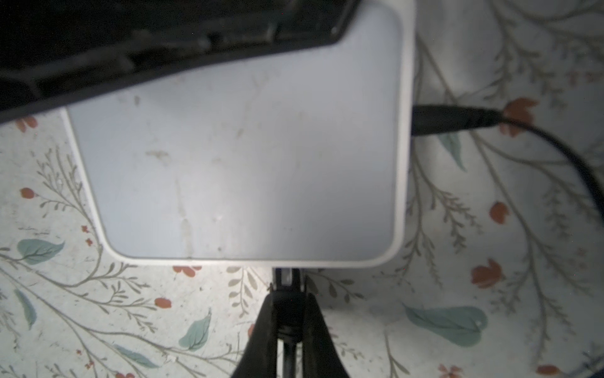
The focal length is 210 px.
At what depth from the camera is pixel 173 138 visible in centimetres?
6.7

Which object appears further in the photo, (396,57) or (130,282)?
(130,282)

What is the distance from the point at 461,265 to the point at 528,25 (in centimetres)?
7.7

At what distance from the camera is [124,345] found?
0.401ft

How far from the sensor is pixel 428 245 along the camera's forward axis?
84 mm

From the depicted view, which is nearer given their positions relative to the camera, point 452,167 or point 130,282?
point 452,167

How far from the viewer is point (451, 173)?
0.250ft

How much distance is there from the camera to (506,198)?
0.076m

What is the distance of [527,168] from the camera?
0.239ft

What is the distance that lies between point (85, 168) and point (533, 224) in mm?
161

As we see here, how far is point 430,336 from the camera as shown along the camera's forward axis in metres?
0.094

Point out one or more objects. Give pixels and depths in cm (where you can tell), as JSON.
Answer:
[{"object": "white switch", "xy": [244, 147], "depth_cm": 6.6}, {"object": "black cable", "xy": [458, 118]}, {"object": "black plug", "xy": [287, 281]}]

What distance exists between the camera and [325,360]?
63 mm

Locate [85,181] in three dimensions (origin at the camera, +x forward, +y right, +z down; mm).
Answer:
(75, -73, -1)

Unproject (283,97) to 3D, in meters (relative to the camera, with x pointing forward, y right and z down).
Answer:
(0.061, -0.002, -0.023)

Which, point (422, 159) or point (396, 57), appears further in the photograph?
point (422, 159)

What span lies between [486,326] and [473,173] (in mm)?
64
